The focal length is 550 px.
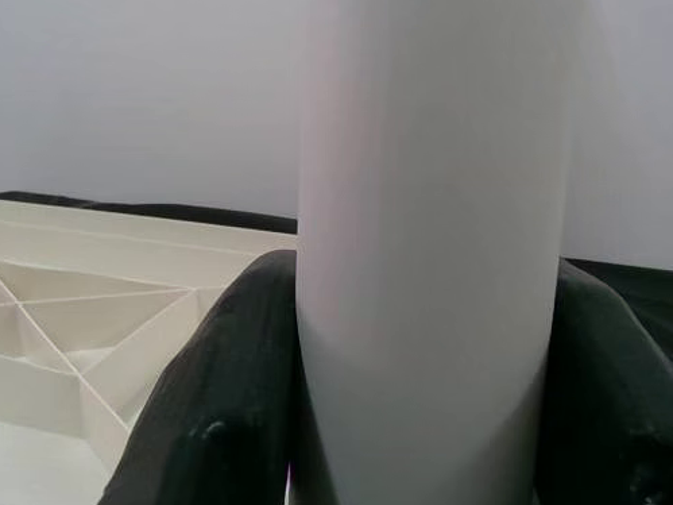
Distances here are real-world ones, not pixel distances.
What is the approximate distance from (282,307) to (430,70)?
0.111 feet

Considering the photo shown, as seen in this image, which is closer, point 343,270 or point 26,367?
point 343,270

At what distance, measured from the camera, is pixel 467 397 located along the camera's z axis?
63mm

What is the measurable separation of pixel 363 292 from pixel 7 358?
0.25 meters

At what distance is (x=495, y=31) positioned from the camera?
2.22 inches

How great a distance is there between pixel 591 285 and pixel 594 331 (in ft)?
0.04

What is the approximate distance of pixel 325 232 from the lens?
6.5cm

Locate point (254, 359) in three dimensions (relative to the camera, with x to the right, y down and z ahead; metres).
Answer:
(-0.009, 0.012, 0.061)

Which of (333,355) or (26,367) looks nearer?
(333,355)

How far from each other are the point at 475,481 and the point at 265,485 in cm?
2.6

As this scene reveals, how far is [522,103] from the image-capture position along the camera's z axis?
0.06 m

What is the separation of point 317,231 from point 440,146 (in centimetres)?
1.8

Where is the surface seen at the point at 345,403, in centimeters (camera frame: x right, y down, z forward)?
(0.1, 1.8, 6.6)

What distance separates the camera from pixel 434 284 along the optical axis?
0.198ft

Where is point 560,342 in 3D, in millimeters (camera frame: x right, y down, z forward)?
(28, 11, 68)

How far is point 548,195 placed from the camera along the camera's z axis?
63 mm

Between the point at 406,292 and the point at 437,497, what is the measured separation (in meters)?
0.03

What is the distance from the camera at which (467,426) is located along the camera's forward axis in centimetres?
6.4

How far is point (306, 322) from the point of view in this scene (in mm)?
69

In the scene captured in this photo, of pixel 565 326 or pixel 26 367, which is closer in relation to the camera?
pixel 565 326

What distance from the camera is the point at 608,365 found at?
0.196ft
